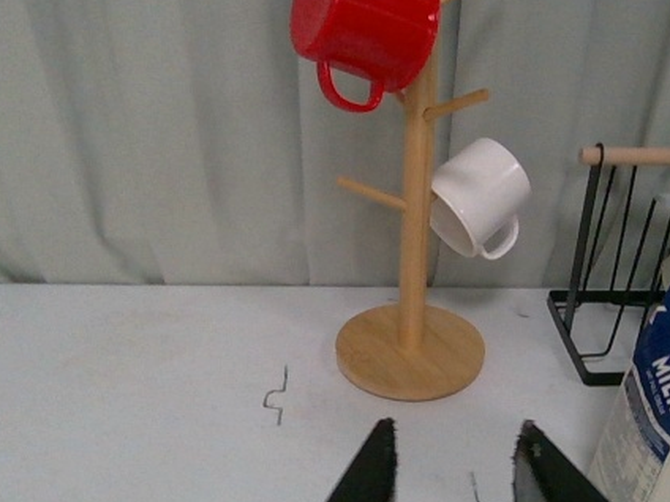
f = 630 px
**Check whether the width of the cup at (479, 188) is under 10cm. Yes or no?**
yes

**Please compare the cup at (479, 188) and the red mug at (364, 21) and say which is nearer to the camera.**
red mug

